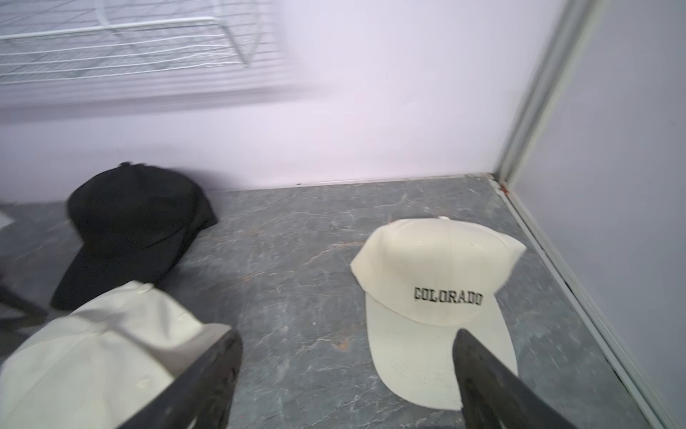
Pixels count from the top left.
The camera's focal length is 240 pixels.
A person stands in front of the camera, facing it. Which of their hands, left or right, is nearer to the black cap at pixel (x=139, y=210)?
right
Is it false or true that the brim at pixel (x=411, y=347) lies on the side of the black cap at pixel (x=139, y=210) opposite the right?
false
